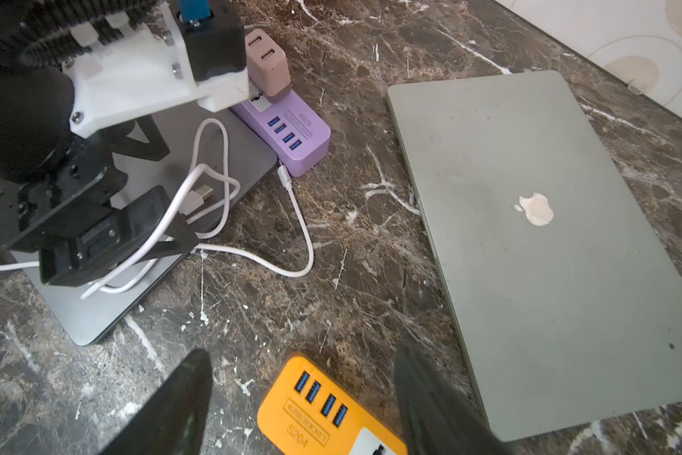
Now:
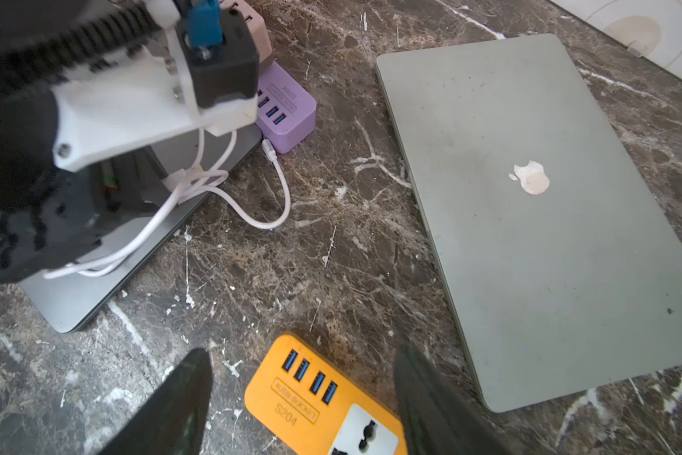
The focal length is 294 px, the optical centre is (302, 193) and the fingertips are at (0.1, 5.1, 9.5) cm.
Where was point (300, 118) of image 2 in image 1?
[315, 144]
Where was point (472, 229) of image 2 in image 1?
[479, 257]
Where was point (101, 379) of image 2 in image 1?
[116, 392]
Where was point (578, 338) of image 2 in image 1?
[582, 370]
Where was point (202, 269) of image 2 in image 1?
[217, 287]
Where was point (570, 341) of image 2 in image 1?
[574, 372]
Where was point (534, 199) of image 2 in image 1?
[539, 229]
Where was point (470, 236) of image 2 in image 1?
[477, 264]
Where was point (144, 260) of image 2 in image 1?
[162, 276]
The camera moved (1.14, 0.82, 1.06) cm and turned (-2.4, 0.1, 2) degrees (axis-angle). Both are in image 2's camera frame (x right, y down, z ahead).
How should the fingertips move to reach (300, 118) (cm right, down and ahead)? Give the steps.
In image 1: (315, 144)
Lens distortion: small
Without the rotation = (315, 144) rotated by (2.4, -0.1, -2) degrees = (313, 131)
Disparity in x = 313 − 300 = 13 px
Pixels from centre = 313 − 302 = 11 px
Depth = (focal length × move right − pixels from centre × move ahead) ÷ disparity = (294 × 1.14 − 11 × 1.06) ÷ 13 = (335.16 − 11.66) ÷ 13 = 323.5 ÷ 13 = 24.9 cm
Right of the camera ≈ -0.2 cm
Down from the camera ≈ -5.9 cm
From the fingertips = (right, down, depth) − fingertips = (-0.2, -5.9, 24.9) − (0.1, 5.1, 9.5) = (-0.3, -11.0, 15.4) cm
Would the fingertips close on that exact spot? no
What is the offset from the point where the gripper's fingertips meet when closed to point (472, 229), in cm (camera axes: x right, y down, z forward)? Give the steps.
In image 1: (479, 257)
Lens distortion: small
Without the rotation = (479, 257) rotated by (2.4, -0.1, -2) degrees = (479, 238)
Disparity in y = 238 − 229 = 9 px, too small to triangulate
Estimated depth ≈ 24.8 cm
Right of the camera ≈ 14.4 cm
Down from the camera ≈ 2.8 cm
From the fingertips = (right, down, depth) − fingertips = (14.4, 2.8, 24.8) − (0.1, 5.1, 9.5) = (14.3, -2.3, 15.3) cm
Would the fingertips close on that exact spot? no
